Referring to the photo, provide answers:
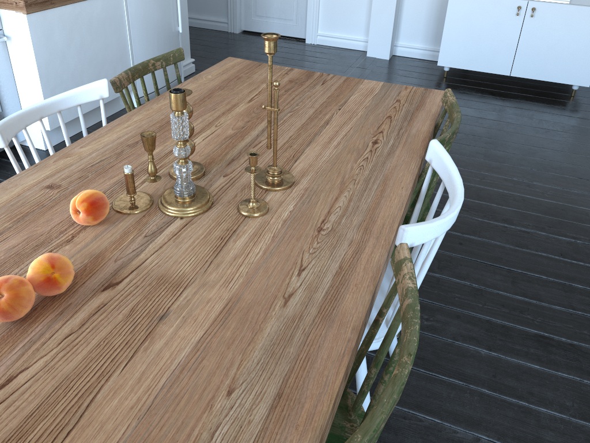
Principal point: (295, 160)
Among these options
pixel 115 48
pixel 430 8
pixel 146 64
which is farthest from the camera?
pixel 430 8

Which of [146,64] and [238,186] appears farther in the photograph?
[146,64]

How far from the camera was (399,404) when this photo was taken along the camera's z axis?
1.62 meters

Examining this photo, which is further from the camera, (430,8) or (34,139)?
(430,8)

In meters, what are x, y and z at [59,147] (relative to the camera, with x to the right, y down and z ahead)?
(-1.43, -0.08, 3.08)

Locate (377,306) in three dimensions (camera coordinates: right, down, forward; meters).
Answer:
(0.22, 0.40, 1.39)

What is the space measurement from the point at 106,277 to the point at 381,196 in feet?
2.33

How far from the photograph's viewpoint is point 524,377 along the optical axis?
1.73 m

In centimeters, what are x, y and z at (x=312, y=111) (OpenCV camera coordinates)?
(7, -18, 188)

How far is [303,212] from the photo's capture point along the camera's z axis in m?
1.29

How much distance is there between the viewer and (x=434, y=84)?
14.3 ft

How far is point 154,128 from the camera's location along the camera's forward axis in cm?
169

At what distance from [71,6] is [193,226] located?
2241 mm

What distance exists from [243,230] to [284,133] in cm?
56

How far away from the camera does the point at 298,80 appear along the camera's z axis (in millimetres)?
2176

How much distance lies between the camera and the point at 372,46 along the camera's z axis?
4941 mm

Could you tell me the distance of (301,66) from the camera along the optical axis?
465cm

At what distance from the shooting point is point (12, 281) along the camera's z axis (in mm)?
911

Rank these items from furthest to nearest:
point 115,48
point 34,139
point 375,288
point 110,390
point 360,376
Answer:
point 115,48 > point 34,139 > point 360,376 > point 375,288 > point 110,390

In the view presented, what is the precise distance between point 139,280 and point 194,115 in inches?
33.7

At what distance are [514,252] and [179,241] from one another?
1745 mm

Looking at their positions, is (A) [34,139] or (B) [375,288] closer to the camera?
(B) [375,288]

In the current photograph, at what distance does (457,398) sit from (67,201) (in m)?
1.34
